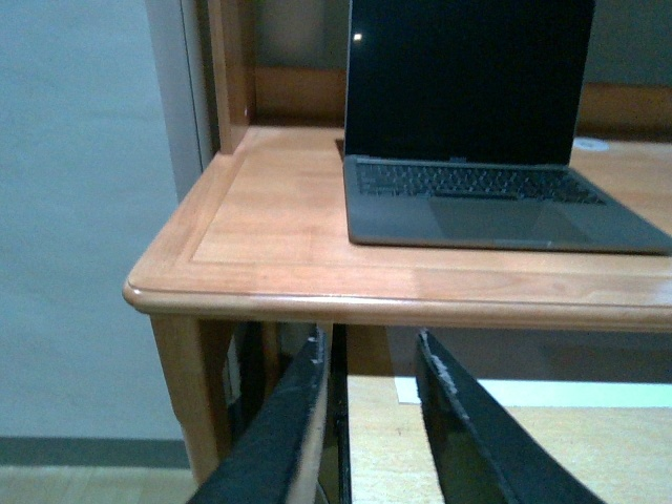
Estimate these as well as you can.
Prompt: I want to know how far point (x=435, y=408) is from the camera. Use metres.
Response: approximately 0.084 m

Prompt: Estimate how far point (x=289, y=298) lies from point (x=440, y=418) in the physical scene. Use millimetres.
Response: approximately 231 mm

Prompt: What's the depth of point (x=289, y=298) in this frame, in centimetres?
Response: approximately 30.5 cm

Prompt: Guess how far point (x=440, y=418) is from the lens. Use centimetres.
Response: approximately 8.1 cm

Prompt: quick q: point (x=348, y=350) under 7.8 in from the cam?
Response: no

